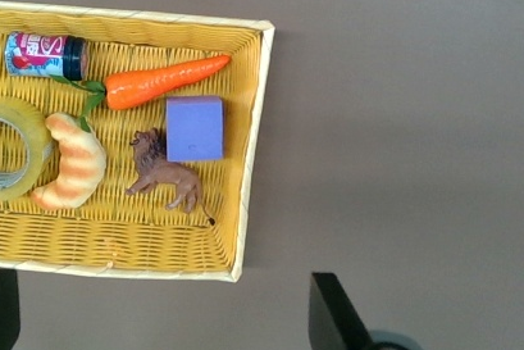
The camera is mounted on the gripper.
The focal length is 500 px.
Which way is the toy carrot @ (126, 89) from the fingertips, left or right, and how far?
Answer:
My estimate is 68 millimeters left.
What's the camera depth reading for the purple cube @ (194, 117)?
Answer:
Roughly 525 millimeters from the viewpoint.
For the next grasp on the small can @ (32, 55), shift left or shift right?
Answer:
Left, I think.
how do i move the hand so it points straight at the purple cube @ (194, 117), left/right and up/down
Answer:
6 millimeters right and 3 millimeters up.
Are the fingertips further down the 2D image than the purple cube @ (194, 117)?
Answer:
Yes.
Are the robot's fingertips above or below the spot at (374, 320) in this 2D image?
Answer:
The robot's fingertips appear above the spot at (374, 320) in the 2D image.
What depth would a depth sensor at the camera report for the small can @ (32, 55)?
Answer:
Around 516 millimeters.
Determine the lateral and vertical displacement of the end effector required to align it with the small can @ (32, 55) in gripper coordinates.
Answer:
You'd move 162 millimeters left and 68 millimeters up.
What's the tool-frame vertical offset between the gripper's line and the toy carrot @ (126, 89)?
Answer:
Just 31 millimeters up.
